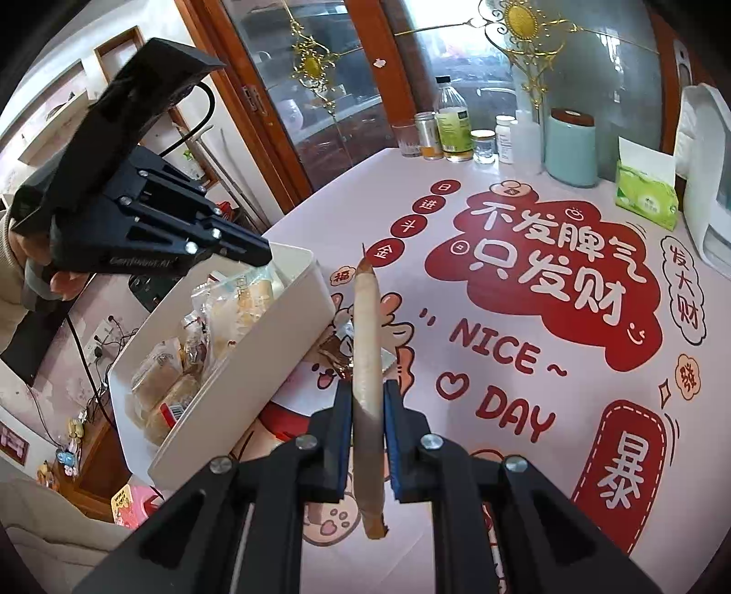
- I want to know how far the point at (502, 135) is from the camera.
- Around 424 millimeters.
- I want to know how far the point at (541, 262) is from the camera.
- Around 292 millimeters.
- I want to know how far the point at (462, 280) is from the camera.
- Around 313 millimeters.
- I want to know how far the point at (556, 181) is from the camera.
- Around 390 millimeters.
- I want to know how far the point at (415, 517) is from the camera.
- Around 177 millimeters.
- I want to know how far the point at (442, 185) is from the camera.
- Around 467 millimeters.
